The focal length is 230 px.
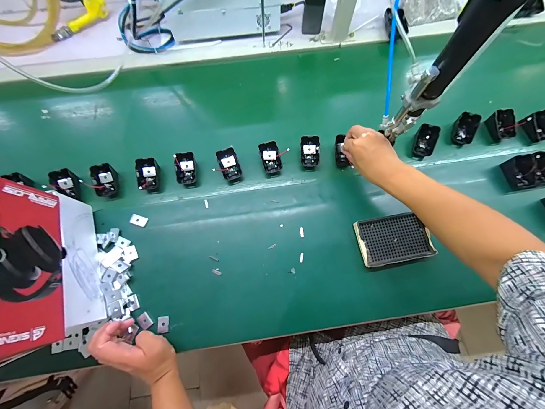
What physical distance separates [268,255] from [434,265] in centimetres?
35.0

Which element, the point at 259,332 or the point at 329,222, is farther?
the point at 329,222

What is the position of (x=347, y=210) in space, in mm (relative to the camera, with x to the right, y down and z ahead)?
(166, 15, 515)

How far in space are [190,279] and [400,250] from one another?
1.390 feet

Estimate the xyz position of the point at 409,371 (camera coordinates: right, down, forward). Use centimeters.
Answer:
(16.9, 20.6, 28.7)

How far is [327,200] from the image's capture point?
1.709 feet

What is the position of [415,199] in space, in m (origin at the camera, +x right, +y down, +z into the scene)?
(0.245, -0.008, 0.398)

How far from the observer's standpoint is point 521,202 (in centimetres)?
51.3

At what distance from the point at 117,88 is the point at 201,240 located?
1.592ft

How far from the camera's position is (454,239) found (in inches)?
14.99

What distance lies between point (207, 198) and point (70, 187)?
30.1 centimetres

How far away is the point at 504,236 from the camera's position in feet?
1.11

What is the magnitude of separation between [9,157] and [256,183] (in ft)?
3.04

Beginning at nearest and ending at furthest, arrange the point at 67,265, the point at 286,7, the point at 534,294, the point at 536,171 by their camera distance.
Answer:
the point at 534,294
the point at 67,265
the point at 536,171
the point at 286,7

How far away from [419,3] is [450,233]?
710 millimetres

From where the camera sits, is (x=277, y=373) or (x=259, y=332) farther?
(x=277, y=373)

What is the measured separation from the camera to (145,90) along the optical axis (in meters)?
0.67

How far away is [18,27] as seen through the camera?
0.67 meters

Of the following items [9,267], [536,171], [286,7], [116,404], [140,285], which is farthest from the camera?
[116,404]

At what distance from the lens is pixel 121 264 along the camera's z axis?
1.497ft

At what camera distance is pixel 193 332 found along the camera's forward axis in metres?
0.43

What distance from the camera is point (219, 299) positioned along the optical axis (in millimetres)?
453

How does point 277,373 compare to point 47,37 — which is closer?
point 277,373
